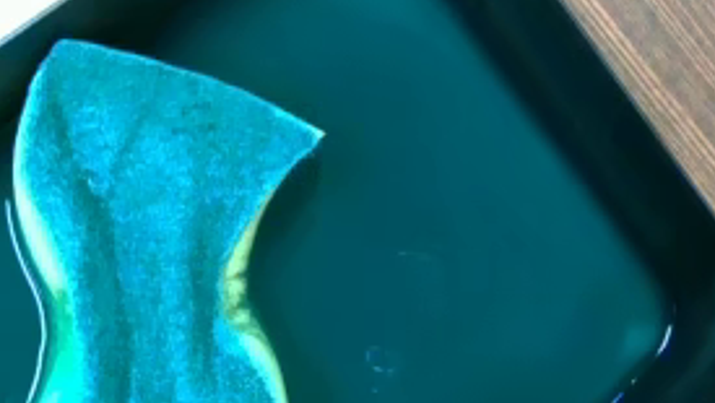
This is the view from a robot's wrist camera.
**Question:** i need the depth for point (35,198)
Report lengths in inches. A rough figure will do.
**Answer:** I'd estimate 8 in.

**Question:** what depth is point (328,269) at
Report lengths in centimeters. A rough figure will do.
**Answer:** About 24 cm from the camera.

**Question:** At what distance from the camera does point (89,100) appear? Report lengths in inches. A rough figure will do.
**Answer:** 8 in or so.

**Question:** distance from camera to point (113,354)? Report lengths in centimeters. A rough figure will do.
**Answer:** Somewhere near 19 cm.

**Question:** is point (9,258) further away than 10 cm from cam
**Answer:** yes

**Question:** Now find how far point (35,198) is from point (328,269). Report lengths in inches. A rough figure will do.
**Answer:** They're about 3 in apart.

